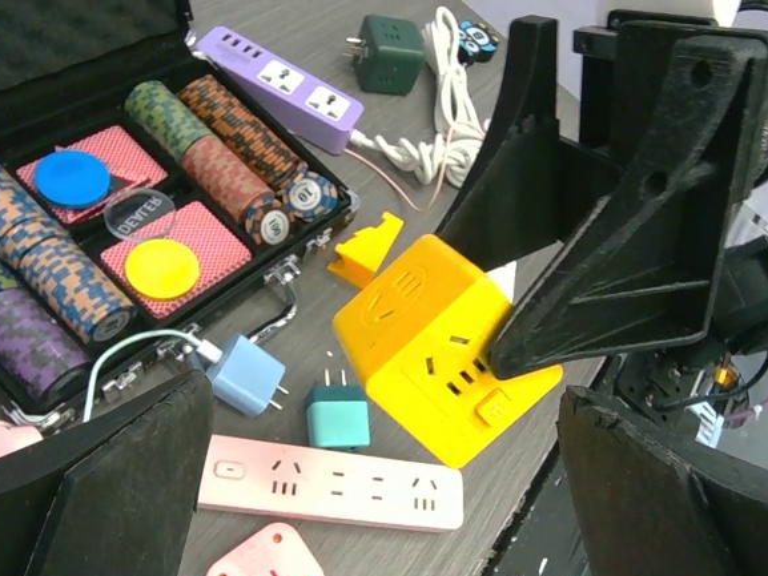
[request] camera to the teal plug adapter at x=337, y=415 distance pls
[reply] ~410 millimeters
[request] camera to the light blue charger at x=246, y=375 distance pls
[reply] ~392 millimeters
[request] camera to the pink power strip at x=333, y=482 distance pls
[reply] ~385 millimeters
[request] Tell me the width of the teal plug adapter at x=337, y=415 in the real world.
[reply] ~44 millimeters
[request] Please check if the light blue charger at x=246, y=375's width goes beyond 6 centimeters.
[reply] nope
